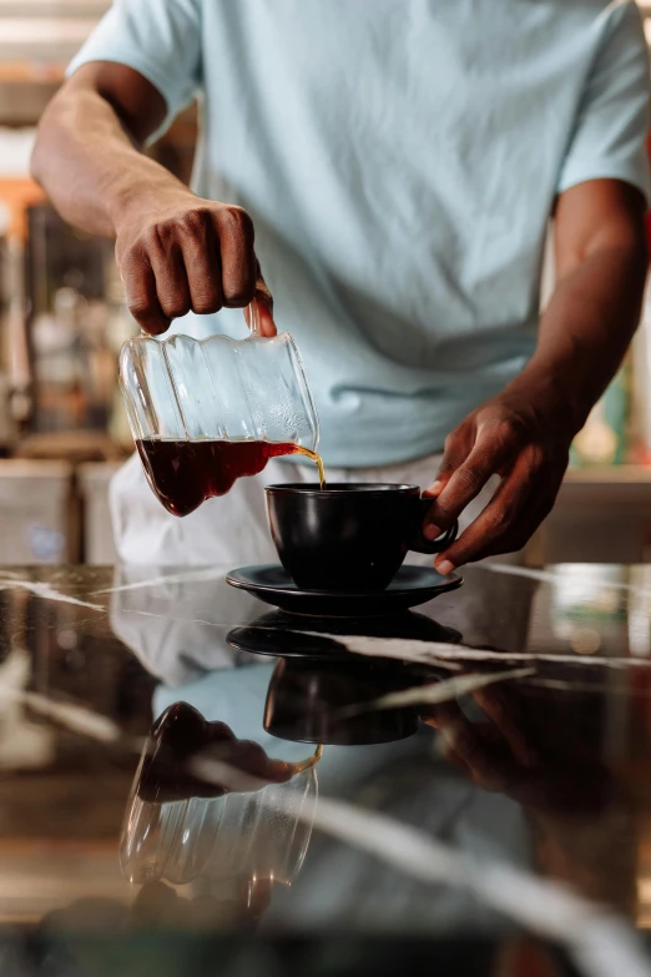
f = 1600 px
breadth of the glass carafe located at 215,409: 10 cm
object length the black saucer located at 338,602: 15 cm
longest side of the black ceramic cup located at 348,533: 11 cm
